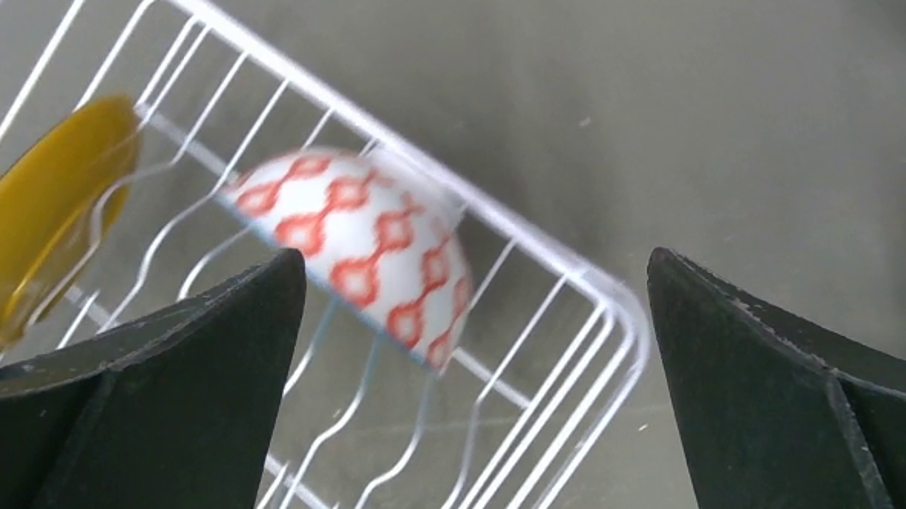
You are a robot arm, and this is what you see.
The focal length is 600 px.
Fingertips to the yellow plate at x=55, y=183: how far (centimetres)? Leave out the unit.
18.3
